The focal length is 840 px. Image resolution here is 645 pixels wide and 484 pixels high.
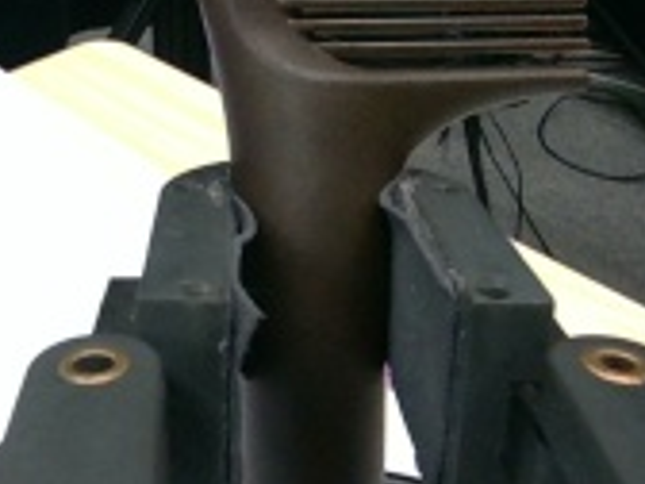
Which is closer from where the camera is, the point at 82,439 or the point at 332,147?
the point at 82,439

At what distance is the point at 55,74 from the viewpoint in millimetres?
502

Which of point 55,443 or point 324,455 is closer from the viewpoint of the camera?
point 55,443

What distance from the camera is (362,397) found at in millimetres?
95

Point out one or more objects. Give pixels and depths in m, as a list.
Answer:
- comb handle [309, 305]: 0.088 m

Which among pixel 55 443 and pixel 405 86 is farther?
pixel 405 86

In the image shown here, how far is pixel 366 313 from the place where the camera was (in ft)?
0.30

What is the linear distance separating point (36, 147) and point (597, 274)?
45.65 inches

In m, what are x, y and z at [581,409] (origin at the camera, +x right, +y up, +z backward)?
(0.019, -0.012, -0.064)

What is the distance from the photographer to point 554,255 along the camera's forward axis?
1.44 meters

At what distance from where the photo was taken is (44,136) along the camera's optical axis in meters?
0.42

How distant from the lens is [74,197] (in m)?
0.38

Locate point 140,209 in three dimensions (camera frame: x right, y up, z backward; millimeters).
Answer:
(-84, 15, -377)

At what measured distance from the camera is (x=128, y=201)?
37.9 centimetres

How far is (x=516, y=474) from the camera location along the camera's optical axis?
74 millimetres

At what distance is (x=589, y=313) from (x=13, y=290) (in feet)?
0.79

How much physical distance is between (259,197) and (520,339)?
30 millimetres

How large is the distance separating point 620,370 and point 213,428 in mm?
34
